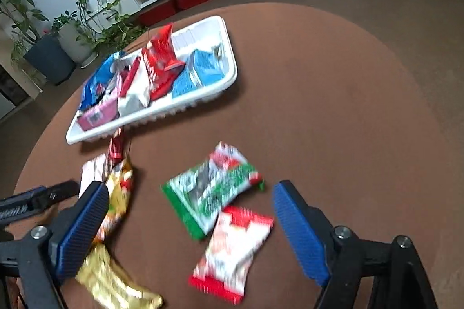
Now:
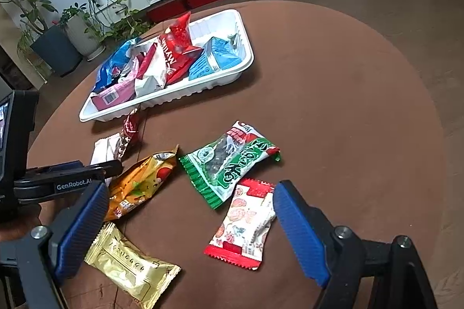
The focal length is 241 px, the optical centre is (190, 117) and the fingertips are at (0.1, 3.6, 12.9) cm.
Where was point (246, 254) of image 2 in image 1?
[228, 287]
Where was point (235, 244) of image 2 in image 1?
[217, 278]
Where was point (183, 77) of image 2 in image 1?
[167, 93]
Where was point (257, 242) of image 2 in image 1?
[239, 275]
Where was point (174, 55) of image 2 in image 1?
[156, 71]
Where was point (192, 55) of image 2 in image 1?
[175, 71]
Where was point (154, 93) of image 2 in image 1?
[137, 112]
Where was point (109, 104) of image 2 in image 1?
[93, 124]
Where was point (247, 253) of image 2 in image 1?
[229, 287]
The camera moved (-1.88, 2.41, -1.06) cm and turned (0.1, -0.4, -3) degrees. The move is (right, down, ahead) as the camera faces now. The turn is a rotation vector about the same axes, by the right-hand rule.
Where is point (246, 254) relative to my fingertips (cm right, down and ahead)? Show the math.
In image 1: (228, 287)
Lens distortion: too large to triangulate
Depth by eye ≈ 15.3 cm
Right of the camera ≈ 4.1 cm
Down from the camera ≈ 10.0 cm
Offset = (right, down, depth) - fingertips = (4.1, 10.0, 15.3) - (0.1, 3.6, 12.9) = (4.0, 6.4, 2.4) cm
If I closed now, would that point be between the fingertips? no
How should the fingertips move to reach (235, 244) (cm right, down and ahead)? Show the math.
In image 1: (217, 278)
Lens distortion: too large to triangulate
Depth by eye ≈ 16.1 cm
Right of the camera ≈ 3.4 cm
Down from the camera ≈ 9.6 cm
Offset = (right, down, depth) - fingertips = (3.4, 9.6, 16.1) - (0.1, 3.6, 12.9) = (3.3, 6.0, 3.2) cm
If I closed now, would that point be between the fingertips? no
